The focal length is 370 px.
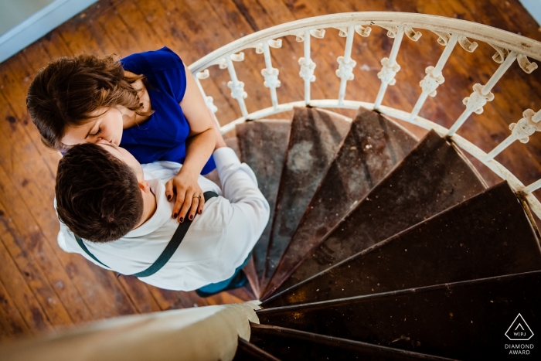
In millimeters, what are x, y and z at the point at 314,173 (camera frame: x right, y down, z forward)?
(250, -39, 2082)

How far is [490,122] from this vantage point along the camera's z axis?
2551mm

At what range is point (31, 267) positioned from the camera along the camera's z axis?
245 cm

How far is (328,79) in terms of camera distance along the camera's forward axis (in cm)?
272

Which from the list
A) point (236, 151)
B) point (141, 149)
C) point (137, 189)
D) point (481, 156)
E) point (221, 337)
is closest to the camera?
point (221, 337)

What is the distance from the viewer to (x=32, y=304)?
239 cm

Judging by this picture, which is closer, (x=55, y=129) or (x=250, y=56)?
(x=55, y=129)

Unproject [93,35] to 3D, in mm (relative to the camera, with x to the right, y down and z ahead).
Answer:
(-1369, -1126, 2867)

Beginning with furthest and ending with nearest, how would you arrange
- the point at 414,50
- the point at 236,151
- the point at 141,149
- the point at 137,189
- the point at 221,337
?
the point at 414,50
the point at 236,151
the point at 141,149
the point at 137,189
the point at 221,337

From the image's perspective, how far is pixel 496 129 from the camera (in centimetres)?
254

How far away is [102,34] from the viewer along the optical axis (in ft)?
9.40

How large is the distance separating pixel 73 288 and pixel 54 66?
183 centimetres

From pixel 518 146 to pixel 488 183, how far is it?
33cm

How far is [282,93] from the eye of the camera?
108 inches

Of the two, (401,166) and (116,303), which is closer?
(401,166)

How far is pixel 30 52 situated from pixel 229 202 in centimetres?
263

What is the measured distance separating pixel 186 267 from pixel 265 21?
90.0 inches

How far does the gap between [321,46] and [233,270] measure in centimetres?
204

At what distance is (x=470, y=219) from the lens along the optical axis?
1.47 m

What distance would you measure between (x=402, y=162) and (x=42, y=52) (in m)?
2.79

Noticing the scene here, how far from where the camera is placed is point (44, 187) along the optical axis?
2.61 meters

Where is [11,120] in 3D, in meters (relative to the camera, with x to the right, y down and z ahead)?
(-1.92, -0.45, 2.75)

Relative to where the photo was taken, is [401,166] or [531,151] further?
[531,151]
